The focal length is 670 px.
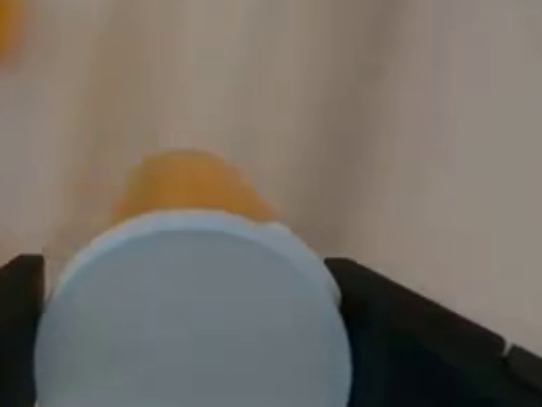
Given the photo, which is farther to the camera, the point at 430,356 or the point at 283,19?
the point at 283,19

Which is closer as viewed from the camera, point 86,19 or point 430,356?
point 430,356

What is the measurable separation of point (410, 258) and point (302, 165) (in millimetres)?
51

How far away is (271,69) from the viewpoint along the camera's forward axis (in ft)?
0.86

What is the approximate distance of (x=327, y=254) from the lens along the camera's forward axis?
260 millimetres

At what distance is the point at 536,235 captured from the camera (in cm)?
26.4

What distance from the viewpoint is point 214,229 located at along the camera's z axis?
0.282ft

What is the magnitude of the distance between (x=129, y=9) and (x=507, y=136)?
14.9 centimetres

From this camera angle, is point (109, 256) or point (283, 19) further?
point (283, 19)

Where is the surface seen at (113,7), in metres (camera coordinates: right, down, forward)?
(-0.063, -0.078, 0.259)

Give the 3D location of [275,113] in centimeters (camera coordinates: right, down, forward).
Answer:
(0.0, -3.4, 26.1)

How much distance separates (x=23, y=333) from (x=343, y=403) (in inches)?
1.70

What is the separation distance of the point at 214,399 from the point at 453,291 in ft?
0.61

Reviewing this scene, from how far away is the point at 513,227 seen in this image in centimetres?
26.3

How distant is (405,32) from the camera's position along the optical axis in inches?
10.42

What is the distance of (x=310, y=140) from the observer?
10.28 inches

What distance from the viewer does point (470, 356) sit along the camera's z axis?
0.257 ft

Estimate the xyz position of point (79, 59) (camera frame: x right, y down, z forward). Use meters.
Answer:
(-0.076, -0.058, 0.258)

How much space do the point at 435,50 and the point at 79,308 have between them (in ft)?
0.69

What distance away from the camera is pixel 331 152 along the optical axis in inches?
10.28

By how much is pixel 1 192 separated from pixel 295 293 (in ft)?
0.65
